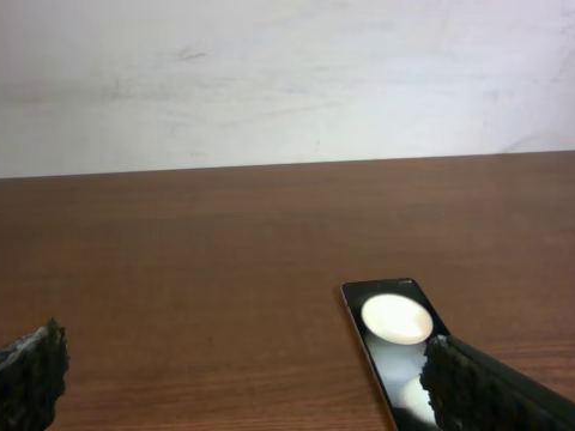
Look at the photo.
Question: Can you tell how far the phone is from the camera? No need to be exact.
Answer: Maybe 12 inches.

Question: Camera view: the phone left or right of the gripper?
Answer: Right!

